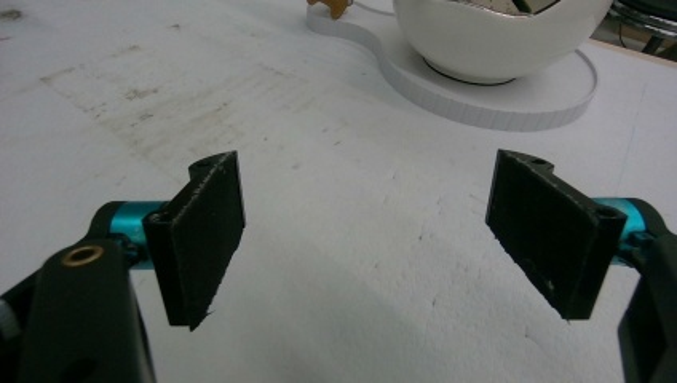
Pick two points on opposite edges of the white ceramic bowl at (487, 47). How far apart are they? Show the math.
Physical size ≈ 10.4 cm
Edge pixels: (409, 42), (581, 42)
Apparent size = 581 − 409 = 172 px
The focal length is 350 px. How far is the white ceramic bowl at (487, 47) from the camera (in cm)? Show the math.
Depth = focal length × physical size ÷ apparent size = 350 × 10.4 ÷ 172 = 21.2 cm
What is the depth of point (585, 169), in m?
0.209
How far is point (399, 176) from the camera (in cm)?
19.8
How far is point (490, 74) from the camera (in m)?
0.229
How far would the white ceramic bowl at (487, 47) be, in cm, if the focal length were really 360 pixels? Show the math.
Depth = focal length × physical size ÷ apparent size = 360 × 10.4 ÷ 172 = 21.8 cm
